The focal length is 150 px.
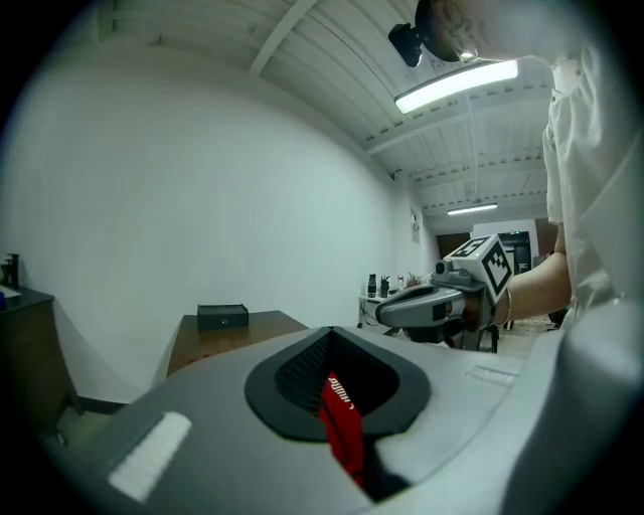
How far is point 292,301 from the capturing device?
1114 mm

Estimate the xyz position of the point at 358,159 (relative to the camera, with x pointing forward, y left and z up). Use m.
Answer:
(1.746, -0.449, 1.270)

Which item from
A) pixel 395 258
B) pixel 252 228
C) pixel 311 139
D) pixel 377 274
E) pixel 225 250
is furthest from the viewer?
pixel 395 258

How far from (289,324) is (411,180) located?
3.195 m

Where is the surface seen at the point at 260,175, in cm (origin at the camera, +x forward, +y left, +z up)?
(94.9, 45.0, 57.6)

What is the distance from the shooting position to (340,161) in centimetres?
150.7

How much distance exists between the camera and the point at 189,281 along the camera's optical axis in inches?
26.95

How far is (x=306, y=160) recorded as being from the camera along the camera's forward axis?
1206 millimetres

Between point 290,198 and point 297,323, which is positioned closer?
point 297,323

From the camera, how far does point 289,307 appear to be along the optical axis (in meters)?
1.093

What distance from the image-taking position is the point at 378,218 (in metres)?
2.002

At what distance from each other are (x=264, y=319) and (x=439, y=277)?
0.895 meters

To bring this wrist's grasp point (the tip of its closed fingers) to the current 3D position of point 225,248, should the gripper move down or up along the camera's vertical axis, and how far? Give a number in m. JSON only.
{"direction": "up", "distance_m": 0.103}

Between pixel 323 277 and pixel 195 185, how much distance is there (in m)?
1.149

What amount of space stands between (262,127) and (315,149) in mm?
532

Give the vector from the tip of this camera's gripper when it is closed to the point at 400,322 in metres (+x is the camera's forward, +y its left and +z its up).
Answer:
(0.040, -0.077, -0.019)

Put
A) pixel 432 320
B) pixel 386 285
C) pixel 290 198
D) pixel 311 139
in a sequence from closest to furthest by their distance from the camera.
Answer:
pixel 432 320 → pixel 290 198 → pixel 311 139 → pixel 386 285

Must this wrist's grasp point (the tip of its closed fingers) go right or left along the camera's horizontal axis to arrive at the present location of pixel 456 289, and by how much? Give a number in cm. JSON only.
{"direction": "right", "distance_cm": 15.0}

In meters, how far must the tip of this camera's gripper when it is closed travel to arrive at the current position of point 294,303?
1.084

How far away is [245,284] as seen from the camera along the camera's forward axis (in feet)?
2.935

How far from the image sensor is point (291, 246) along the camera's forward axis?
1.117 m

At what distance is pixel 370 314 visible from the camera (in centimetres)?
163.9

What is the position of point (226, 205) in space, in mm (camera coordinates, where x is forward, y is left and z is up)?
(821, 600, 319)

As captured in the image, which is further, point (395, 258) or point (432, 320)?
point (395, 258)

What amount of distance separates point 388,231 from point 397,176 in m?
1.180

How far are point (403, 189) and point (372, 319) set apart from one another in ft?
7.218
